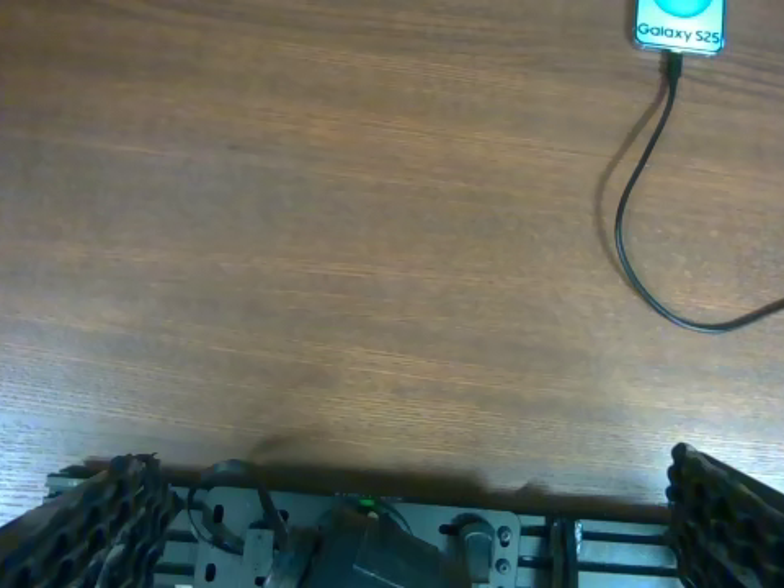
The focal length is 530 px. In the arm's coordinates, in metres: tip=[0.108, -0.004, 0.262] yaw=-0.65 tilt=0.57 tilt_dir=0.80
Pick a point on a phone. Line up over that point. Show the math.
Phone: pixel (678, 25)
Going straight down, the gripper lands at: (391, 386)
Error right in the image ~ 0.214 m
Error up in the image ~ 0.273 m
Image right, in the arm's axes = (cos(yaw), sin(yaw)) = (cos(-0.65), sin(-0.65)) = (0.796, -0.605)
Image up, in the arm's axes = (-sin(yaw), cos(yaw)) = (0.605, 0.796)
Move = error right * image right + error up * image up = 0.214 * (0.796, -0.605) + 0.273 * (0.605, 0.796) = (0.336, 0.088) m
New position = tip + move = (0.108, -0.004) + (0.336, 0.088) = (0.444, 0.084) m
Distance to move = sqrt(0.336**2 + 0.088**2) = 0.347 m
Lined up already (within 0.02 m)? 0.347 >= 0.02, so no
